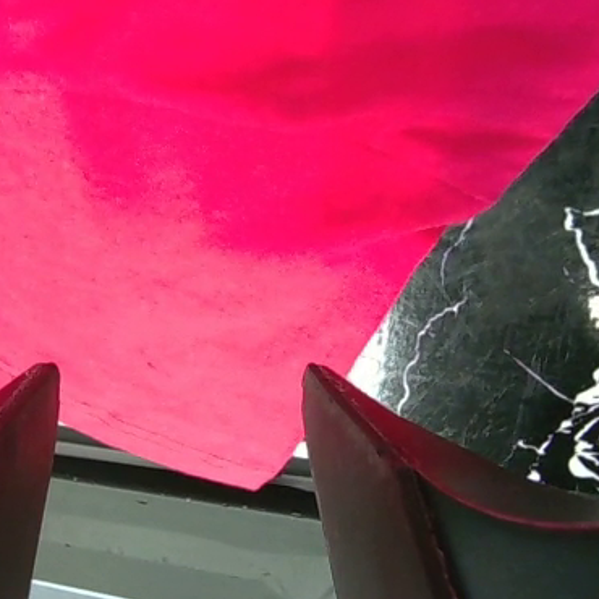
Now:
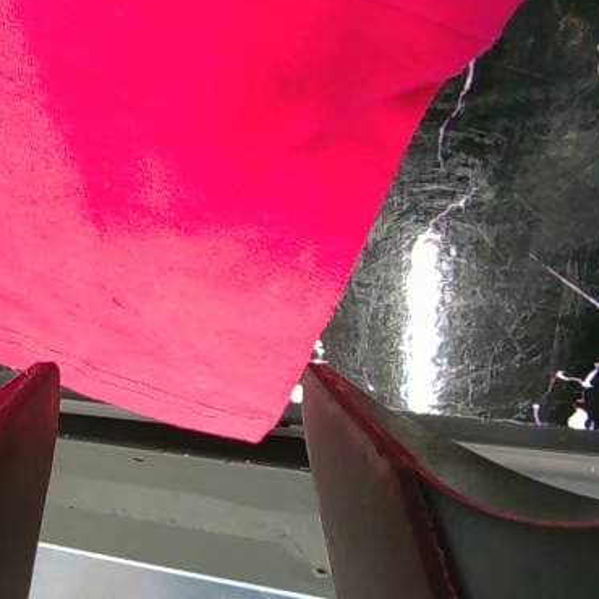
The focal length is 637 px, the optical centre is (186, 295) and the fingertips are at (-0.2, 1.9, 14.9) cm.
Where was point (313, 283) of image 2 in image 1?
[328, 361]
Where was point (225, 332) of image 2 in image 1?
[246, 396]
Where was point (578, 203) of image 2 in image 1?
[543, 315]
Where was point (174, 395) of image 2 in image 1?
[188, 447]
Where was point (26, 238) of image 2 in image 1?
[79, 308]
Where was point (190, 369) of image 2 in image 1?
[208, 425]
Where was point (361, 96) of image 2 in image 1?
[388, 229]
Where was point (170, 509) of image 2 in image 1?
[165, 548]
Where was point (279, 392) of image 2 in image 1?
[284, 448]
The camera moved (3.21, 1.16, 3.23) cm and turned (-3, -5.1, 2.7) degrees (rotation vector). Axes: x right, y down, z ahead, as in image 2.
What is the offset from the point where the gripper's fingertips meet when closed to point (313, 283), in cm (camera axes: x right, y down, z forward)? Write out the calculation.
Match in image 1: (328, 361)
Lens distortion: small
Corrected for the turn = (328, 361) rotated by (3, 5.1, -2.7) degrees = (390, 320)
Disparity in x = 390 - 313 = 77 px
Pixels from centre = 390 - 186 = 204 px
Depth = (focal length × move right - pixels from centre × move ahead) / disparity = (637 × 3.21 - 204 × 3.23) / 77 = (2044.77 - 658.92) / 77 = 1385.85 / 77 = 18.0 cm
Right of the camera = (x - centre x) × depth / focal length = (313 - 186) × 18.0 / 637 = 3.6 cm
Down from the camera = (y - centre y) × depth / focal length = (283 - 295) × 18.0 / 637 = -0.3 cm
Offset = (right, down, depth) - fingertips = (3.6, -0.3, 18.0) - (-0.2, 1.9, 14.9) = (3.8, -2.2, 3.1) cm
Between the fingers? no
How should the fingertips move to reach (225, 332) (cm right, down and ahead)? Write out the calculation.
Match in image 1: (246, 396)
Lens distortion: small
Corrected for the turn = (246, 396) rotated by (3, 5.1, -2.7) degrees = (307, 359)
Disparity in x = 307 - 225 = 82 px
Pixels from centre = 307 - 186 = 121 px
Depth = (focal length × move right - pixels from centre × move ahead) / disparity = (637 × 3.21 - 121 × 3.23) / 82 = (2044.77 - 390.83) / 82 = 1653.94 / 82 = 20.2 cm
Right of the camera = (x - centre x) × depth / focal length = (225 - 186) × 20.2 / 637 = 1.2 cm
Down from the camera = (y - centre y) × depth / focal length = (332 - 295) × 20.2 / 637 = 1.2 cm
Offset = (right, down, depth) - fingertips = (1.2, 1.2, 20.2) - (-0.2, 1.9, 14.9) = (1.4, -0.7, 5.3) cm
Between the fingers? no
